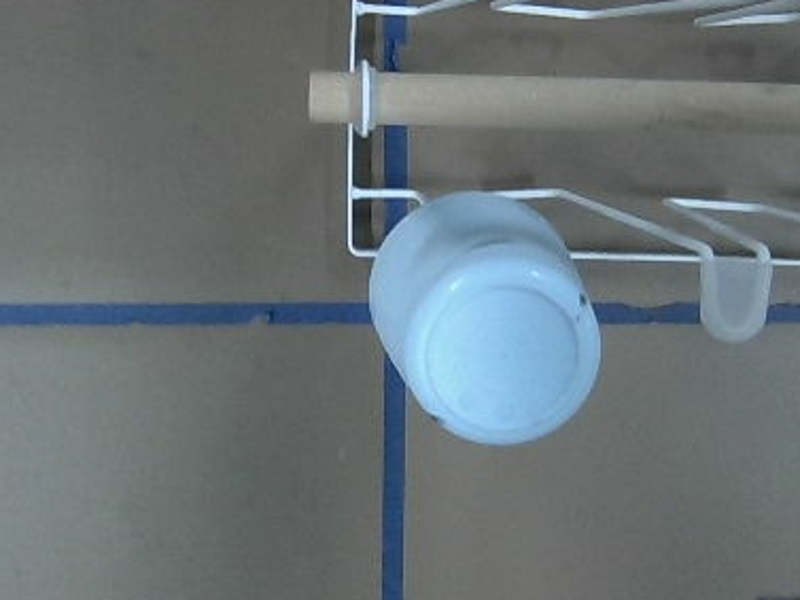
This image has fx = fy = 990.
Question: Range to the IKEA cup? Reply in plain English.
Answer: Depth: 282 millimetres.

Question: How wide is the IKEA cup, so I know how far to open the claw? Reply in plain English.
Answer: It's about 60 millimetres across.

